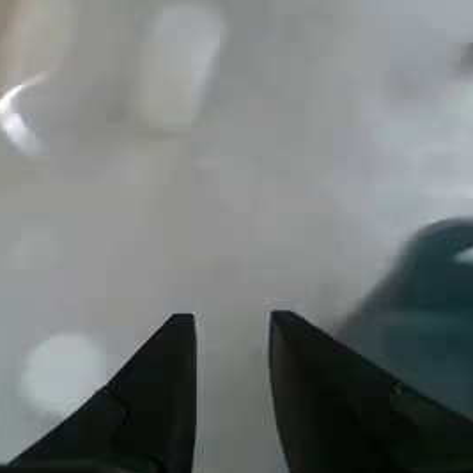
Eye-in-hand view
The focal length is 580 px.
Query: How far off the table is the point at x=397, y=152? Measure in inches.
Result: 0.0 in
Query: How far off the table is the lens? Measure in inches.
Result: 9.6 in
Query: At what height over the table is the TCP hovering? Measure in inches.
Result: 5.6 in
